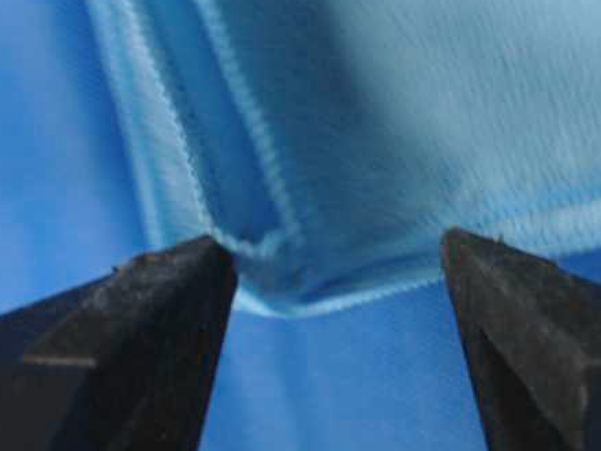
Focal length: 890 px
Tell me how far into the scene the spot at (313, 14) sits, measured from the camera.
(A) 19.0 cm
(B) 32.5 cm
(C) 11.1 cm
A
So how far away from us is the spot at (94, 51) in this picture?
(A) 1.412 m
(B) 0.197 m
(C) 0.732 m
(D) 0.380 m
B
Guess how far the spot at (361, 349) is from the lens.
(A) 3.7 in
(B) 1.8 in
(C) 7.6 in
C
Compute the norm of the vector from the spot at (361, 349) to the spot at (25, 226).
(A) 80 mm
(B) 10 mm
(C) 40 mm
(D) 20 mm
A
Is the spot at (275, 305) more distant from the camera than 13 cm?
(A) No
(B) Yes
B
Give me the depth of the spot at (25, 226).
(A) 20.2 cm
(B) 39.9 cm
A
